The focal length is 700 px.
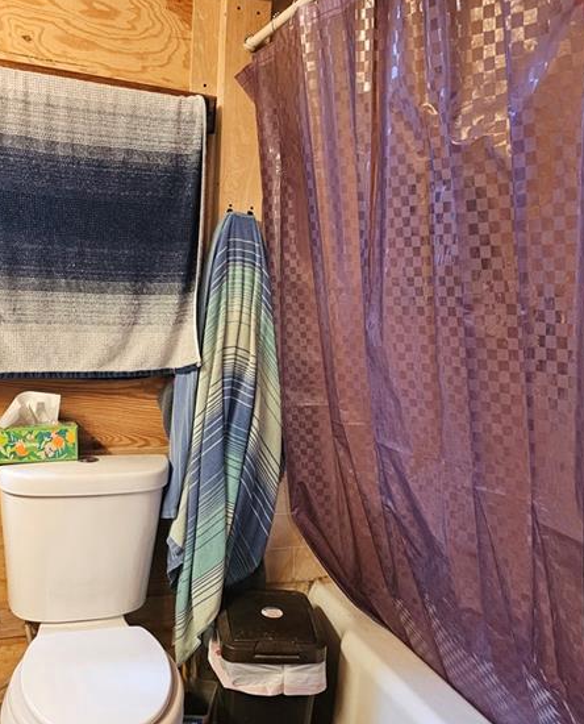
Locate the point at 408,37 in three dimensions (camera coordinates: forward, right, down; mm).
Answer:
(1160, 195, -544)

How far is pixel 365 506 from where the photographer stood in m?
1.52

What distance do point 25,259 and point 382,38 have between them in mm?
976

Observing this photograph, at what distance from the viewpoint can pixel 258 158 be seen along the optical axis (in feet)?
6.28

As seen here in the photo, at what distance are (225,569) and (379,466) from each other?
634 millimetres

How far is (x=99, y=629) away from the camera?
1.66 m

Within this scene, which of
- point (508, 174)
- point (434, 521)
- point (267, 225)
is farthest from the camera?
point (267, 225)

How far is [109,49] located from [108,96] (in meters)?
0.17

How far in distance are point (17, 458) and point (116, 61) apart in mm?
1053

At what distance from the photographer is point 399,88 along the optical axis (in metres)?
1.20

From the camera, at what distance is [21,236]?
1.66 m

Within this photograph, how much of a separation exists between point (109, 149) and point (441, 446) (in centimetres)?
112

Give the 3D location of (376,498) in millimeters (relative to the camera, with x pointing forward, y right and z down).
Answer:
(1451, 175, 281)

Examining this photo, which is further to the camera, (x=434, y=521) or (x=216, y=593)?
(x=216, y=593)

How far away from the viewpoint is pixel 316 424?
5.56 feet

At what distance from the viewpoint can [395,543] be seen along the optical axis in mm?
1439

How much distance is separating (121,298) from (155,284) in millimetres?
95

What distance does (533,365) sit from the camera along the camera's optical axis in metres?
0.97

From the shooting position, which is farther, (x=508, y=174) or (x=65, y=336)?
(x=65, y=336)

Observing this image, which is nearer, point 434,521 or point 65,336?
point 434,521

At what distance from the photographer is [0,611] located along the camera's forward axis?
182cm

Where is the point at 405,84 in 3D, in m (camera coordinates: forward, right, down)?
(1.18, 0.19, -0.47)

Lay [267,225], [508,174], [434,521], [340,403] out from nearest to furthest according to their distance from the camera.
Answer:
[508,174], [434,521], [340,403], [267,225]
